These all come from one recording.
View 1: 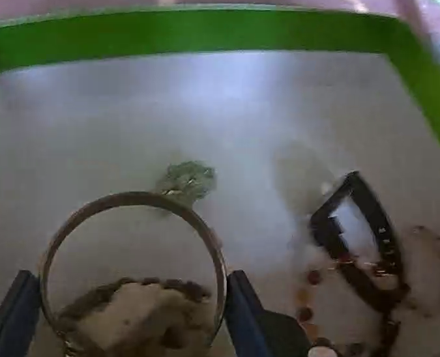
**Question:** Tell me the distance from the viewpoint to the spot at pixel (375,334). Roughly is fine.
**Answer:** 8 inches.

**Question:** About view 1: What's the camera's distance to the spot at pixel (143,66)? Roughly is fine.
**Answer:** 9 inches.

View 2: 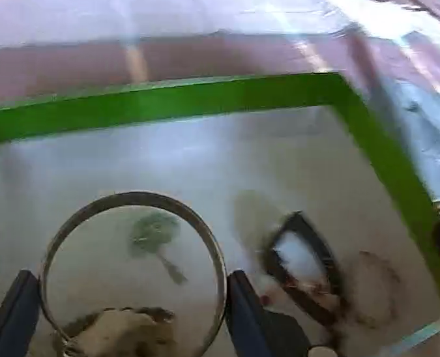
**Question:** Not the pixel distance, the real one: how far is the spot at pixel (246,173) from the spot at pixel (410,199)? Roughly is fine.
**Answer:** 5 inches.

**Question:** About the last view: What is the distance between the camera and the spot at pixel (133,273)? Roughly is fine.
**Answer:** 10 inches.

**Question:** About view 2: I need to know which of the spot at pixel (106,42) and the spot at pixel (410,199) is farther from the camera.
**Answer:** The spot at pixel (106,42).

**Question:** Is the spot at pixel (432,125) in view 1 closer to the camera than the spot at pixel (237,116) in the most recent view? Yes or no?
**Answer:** Yes.

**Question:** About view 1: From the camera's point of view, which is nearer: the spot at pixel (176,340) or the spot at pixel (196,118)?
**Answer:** The spot at pixel (176,340).

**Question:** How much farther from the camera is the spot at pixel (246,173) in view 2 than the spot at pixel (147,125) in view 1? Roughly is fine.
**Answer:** 3 inches.

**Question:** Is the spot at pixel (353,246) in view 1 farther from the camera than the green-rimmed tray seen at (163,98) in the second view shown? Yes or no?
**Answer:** No.

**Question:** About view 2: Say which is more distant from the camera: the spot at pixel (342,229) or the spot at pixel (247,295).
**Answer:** The spot at pixel (342,229).

